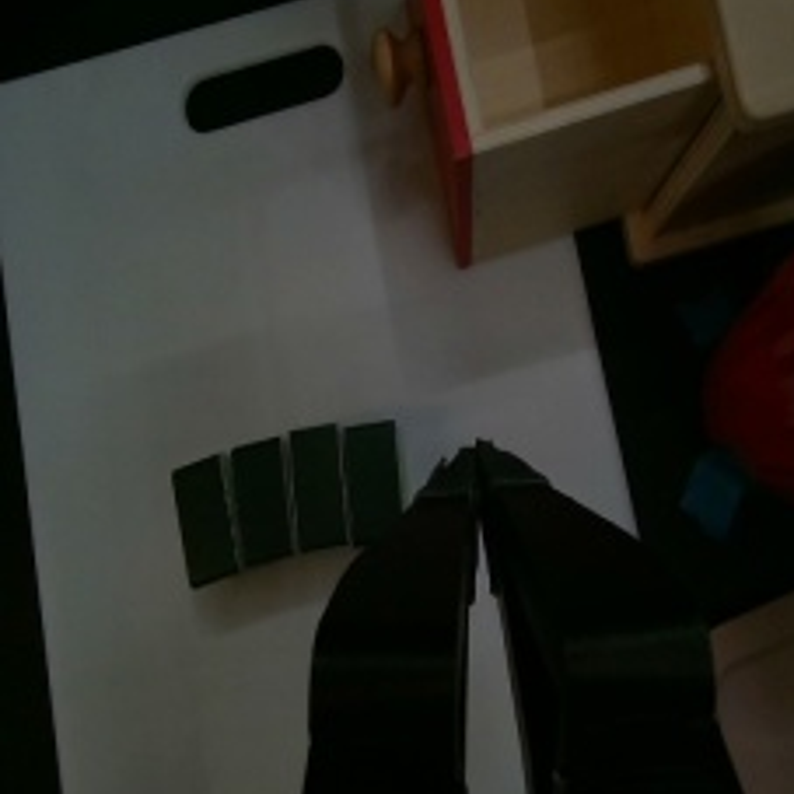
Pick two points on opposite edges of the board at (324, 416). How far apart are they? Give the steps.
Actual span ≈ 27.6 cm
Edges: (27, 451), (603, 384)
Apparent span = √((603 − 27)² + (451 − 384)²) = 580 px
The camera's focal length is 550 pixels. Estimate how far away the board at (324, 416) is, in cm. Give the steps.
Depth = focal length × actual span / apparent span = 550 × 27.6 / 580 = 26.2 cm
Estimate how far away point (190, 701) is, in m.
0.247
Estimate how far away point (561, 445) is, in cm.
26.4
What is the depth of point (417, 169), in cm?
27.5
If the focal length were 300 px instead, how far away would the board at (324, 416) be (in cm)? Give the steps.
Depth = focal length × actual span / apparent span = 300 × 27.6 / 580 = 14.3 cm
